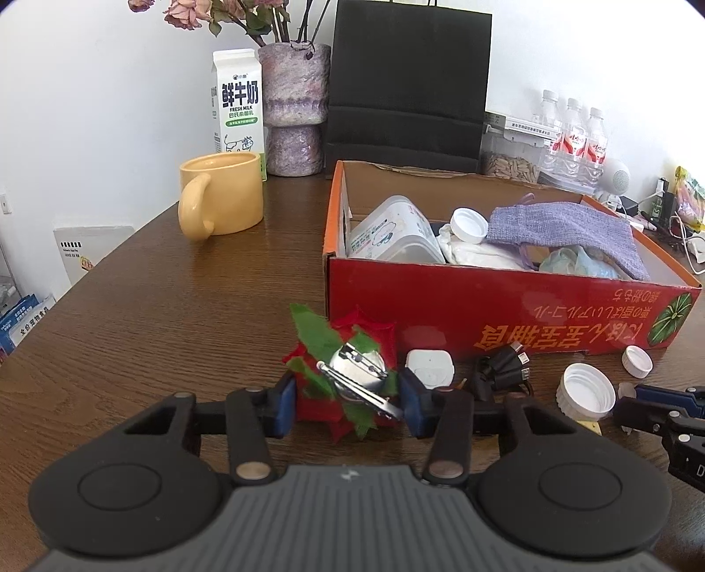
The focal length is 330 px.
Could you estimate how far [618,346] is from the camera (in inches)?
7.54

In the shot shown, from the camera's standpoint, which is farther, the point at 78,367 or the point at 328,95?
the point at 328,95

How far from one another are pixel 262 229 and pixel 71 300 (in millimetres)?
222

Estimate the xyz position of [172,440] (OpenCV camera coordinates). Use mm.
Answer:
(-43, 35, 64)

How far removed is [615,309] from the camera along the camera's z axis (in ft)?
0.550

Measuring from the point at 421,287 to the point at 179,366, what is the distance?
15.0 cm

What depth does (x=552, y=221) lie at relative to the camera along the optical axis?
0.211m

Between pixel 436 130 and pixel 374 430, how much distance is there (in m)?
0.475

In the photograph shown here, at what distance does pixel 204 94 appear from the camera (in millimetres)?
552

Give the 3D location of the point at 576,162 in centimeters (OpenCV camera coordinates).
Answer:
(45.4, -26.5, 50.8)

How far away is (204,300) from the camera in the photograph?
238 mm

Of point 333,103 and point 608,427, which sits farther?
point 333,103

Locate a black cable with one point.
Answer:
(502, 374)

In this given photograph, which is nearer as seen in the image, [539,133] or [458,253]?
[458,253]

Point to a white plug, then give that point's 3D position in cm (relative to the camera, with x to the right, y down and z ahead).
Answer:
(430, 367), at (4.4, 4.1, 17.5)

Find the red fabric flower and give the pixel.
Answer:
(339,374)

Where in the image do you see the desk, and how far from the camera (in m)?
(154, 317), 0.219 m

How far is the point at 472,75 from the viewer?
40.8cm

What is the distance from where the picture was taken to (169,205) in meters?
0.702

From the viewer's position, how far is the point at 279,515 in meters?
0.046

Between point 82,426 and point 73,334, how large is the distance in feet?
0.329

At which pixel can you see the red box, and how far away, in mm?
(506, 313), 167 mm
